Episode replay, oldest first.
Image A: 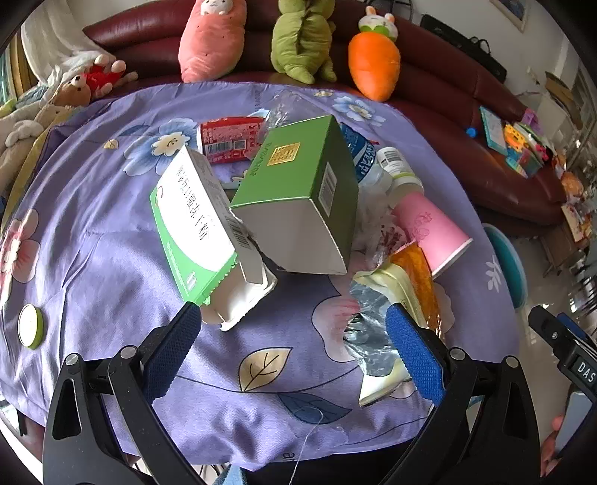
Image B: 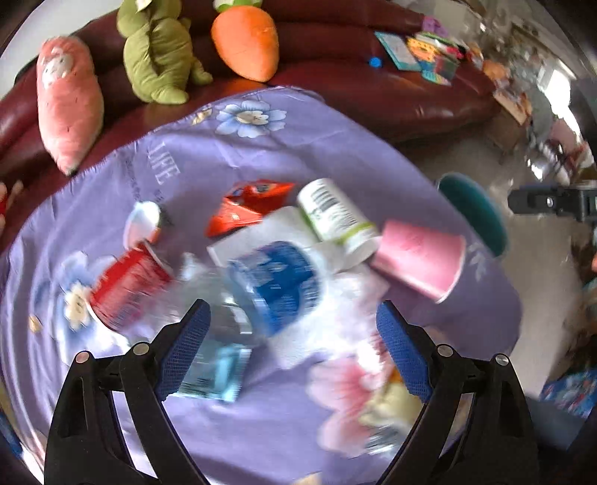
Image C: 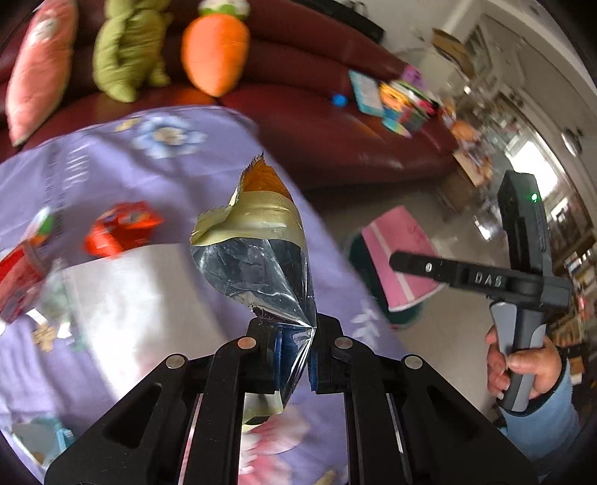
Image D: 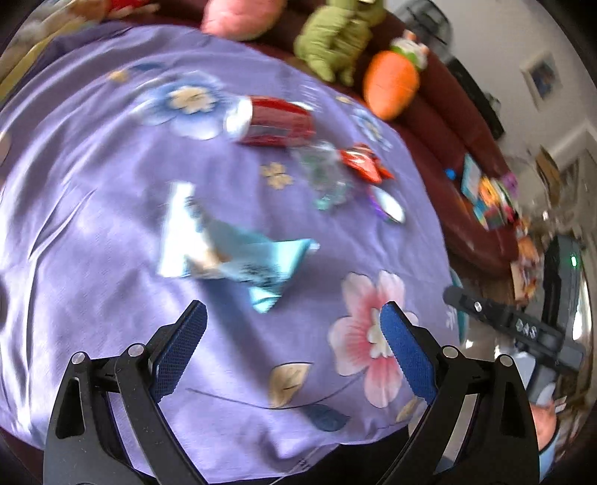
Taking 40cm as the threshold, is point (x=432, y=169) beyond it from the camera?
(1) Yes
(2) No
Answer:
(1)
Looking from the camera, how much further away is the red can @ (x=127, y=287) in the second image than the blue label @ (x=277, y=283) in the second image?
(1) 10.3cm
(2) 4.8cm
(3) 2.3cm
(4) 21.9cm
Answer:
(3)
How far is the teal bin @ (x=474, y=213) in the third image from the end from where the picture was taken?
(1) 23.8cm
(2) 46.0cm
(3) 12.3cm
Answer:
(2)
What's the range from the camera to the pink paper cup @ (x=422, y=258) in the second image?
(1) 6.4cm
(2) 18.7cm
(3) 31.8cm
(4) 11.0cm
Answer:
(2)
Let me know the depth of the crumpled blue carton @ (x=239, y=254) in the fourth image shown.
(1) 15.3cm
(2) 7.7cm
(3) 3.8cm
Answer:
(1)
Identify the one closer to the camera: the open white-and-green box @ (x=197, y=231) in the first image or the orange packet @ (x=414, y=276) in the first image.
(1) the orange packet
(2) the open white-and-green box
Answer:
(2)
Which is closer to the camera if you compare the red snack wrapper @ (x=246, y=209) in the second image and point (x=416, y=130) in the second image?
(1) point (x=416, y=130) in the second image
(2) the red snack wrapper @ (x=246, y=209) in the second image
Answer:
(2)
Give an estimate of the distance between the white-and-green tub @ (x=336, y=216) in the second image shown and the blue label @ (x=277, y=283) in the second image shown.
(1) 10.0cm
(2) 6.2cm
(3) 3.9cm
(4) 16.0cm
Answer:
(1)
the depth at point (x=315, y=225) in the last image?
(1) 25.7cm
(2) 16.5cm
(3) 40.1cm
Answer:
(1)
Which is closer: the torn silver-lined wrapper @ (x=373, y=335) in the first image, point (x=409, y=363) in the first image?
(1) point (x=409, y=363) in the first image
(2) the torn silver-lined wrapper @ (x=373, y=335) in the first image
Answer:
(1)
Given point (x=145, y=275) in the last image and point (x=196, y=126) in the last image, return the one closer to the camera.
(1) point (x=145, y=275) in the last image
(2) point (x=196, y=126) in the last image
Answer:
(1)
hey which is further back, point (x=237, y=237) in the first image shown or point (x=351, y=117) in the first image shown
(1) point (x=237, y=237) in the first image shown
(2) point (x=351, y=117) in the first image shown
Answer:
(2)
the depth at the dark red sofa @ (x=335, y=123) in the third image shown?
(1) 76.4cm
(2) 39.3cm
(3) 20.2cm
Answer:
(1)
